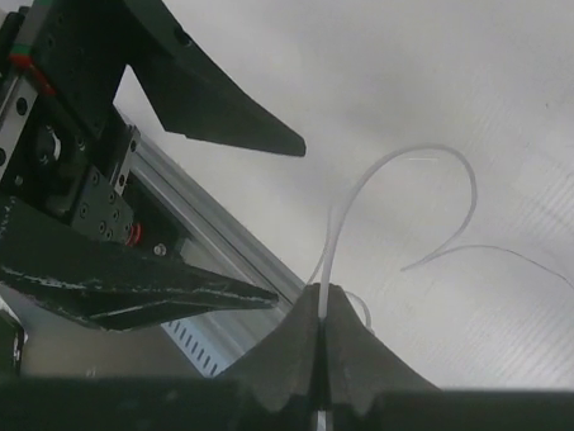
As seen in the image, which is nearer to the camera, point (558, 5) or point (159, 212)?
point (558, 5)

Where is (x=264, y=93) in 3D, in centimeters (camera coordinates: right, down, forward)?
(-1.9, -11.3, 46.5)

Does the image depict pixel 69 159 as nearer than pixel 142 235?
Yes

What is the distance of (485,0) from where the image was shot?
0.344m

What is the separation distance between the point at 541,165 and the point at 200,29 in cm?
35.3

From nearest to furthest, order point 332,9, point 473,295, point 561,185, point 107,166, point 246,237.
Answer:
point 107,166 < point 561,185 < point 473,295 < point 332,9 < point 246,237

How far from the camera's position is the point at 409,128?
1.246ft

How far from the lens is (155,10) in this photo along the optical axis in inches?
8.33

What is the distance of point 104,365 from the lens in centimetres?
63.6

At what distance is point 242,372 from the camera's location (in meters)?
0.081

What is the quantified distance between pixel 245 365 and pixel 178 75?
6.88 inches

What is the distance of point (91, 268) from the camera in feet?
0.573

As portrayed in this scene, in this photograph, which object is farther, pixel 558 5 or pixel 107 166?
pixel 558 5

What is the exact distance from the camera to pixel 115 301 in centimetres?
20.4

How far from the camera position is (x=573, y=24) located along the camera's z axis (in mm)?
311

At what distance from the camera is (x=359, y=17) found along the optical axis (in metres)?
0.405

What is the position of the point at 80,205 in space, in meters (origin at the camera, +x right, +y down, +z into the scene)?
(-0.084, -0.004, 0.210)

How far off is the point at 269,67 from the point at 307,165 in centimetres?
9.9

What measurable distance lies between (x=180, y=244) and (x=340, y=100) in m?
0.238

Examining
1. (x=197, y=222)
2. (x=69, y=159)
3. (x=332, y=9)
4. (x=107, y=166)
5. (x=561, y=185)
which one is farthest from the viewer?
(x=197, y=222)

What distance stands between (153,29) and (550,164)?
0.260 metres

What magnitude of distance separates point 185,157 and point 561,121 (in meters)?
0.361

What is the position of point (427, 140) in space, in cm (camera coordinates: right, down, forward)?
(10.9, -5.8, 37.1)
